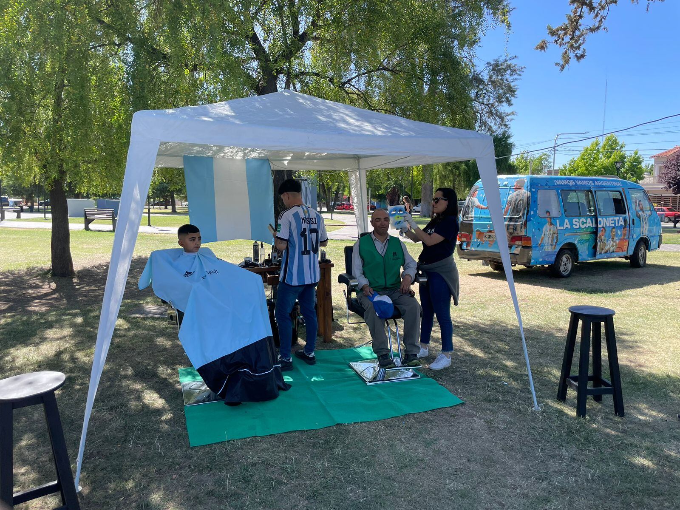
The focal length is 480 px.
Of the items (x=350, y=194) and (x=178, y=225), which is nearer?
(x=350, y=194)

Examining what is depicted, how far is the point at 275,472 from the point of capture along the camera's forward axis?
283 centimetres

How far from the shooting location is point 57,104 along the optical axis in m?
6.15

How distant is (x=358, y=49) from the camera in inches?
248

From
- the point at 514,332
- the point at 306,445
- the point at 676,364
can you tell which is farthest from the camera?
the point at 514,332

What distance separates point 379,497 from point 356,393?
136 centimetres

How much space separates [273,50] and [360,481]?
561 centimetres

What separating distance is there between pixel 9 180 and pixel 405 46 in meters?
6.48

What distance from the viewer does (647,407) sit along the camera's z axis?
3709 millimetres

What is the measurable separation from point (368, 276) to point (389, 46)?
3.68m

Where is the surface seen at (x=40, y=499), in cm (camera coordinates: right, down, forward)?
(-163, 133, 261)

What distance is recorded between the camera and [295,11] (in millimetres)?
6145

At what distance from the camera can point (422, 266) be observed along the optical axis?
15.0 ft

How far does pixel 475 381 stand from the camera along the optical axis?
4.26 metres

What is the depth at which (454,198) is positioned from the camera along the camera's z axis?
14.4 ft

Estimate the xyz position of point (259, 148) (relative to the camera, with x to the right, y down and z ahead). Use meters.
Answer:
(-0.54, -0.72, 3.24)

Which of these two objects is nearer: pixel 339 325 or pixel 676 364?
pixel 676 364

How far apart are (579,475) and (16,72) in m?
6.73

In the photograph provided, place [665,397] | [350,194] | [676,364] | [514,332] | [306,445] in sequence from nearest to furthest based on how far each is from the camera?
[306,445]
[665,397]
[676,364]
[514,332]
[350,194]

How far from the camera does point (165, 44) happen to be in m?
5.47

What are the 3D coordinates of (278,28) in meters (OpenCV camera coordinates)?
(-0.84, -3.10, 6.57)

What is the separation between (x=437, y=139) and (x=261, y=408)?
8.10 ft

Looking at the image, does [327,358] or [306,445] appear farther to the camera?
[327,358]
